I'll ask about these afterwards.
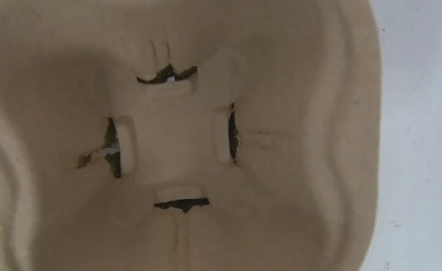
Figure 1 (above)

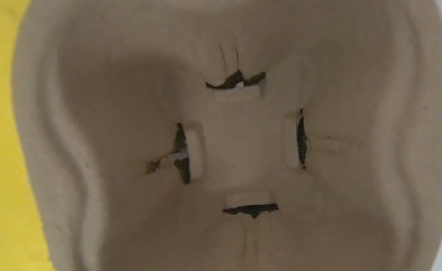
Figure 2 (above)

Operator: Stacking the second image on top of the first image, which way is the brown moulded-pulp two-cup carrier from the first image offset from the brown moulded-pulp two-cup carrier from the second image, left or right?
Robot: left
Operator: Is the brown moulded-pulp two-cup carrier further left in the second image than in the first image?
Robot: no
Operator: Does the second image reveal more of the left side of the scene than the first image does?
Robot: yes
